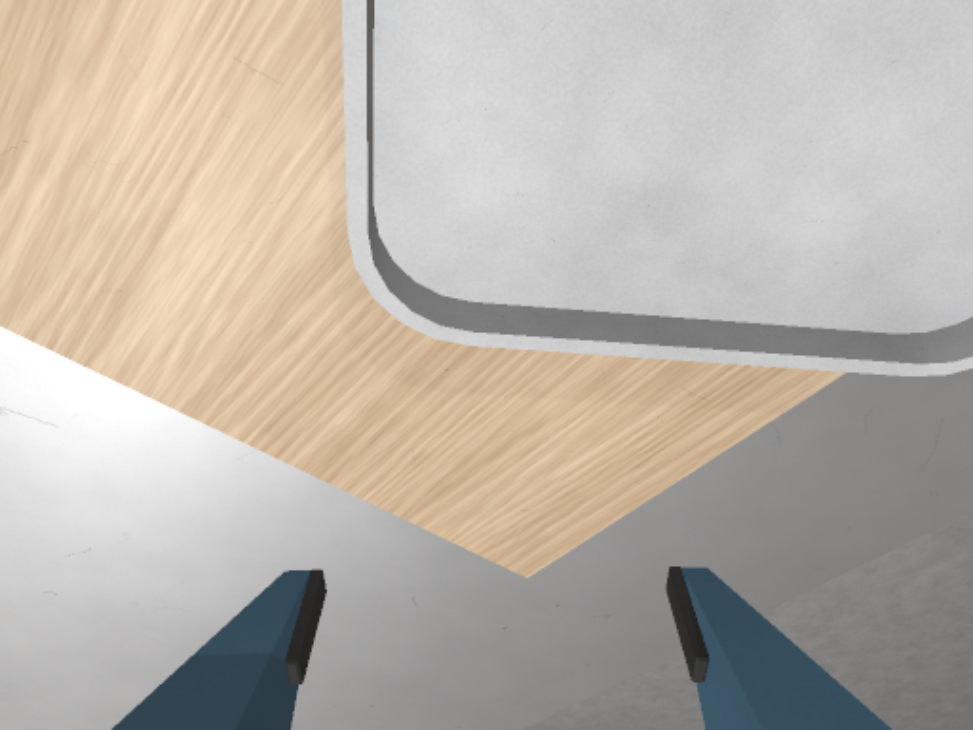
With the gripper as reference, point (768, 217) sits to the right.
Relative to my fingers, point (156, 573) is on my left.
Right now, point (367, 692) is 27 centimetres from the gripper tips.
